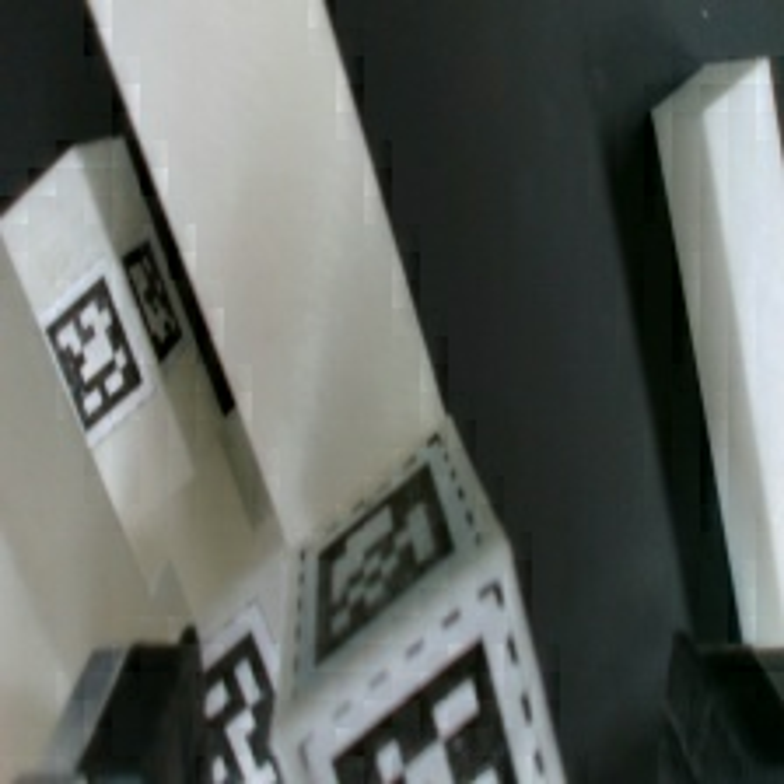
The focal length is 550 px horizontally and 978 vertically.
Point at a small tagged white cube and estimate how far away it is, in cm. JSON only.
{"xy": [411, 652], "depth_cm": 6.5}
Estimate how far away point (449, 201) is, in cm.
18.9
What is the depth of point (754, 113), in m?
0.16
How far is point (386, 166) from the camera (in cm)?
18.5
